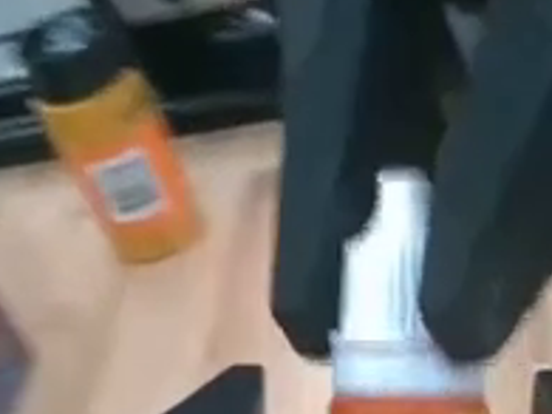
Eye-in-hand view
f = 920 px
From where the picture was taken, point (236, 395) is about 9.5 centimetres away.
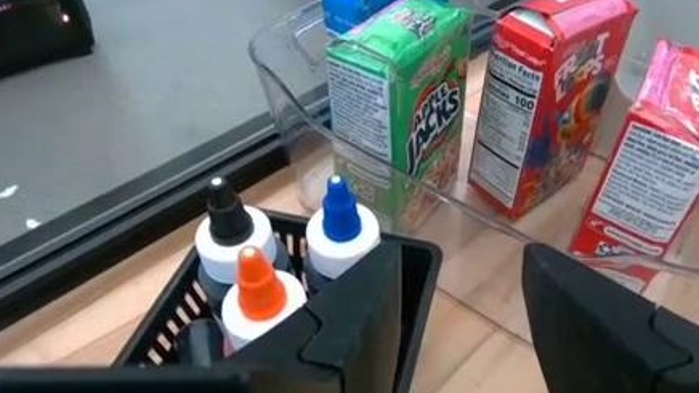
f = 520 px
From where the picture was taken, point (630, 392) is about 6.0 centimetres away.
